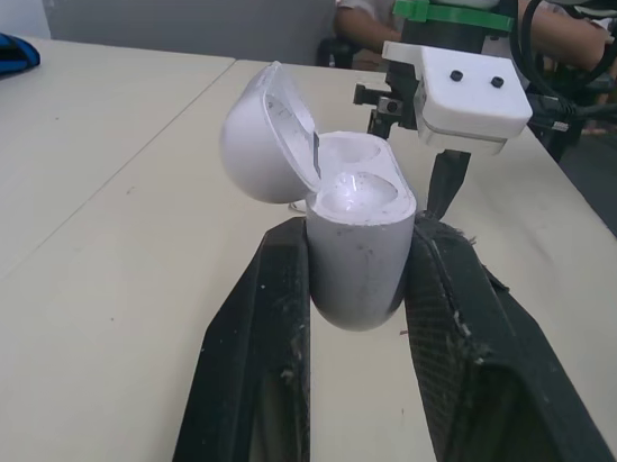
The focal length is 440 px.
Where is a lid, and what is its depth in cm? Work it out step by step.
Location: (268, 142)
Endpoints: (241, 94), (299, 199)
Apparent size = sqrt((299 - 241)**2 + (199 - 94)**2) = 120 px
Actual size ~ 2.2 cm
Distance from the camera = focal length * actual size / apparent size = 440 * 2.2 / 120 = 8.1 cm
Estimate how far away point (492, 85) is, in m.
0.196
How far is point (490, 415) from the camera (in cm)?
6.1
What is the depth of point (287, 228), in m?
0.084
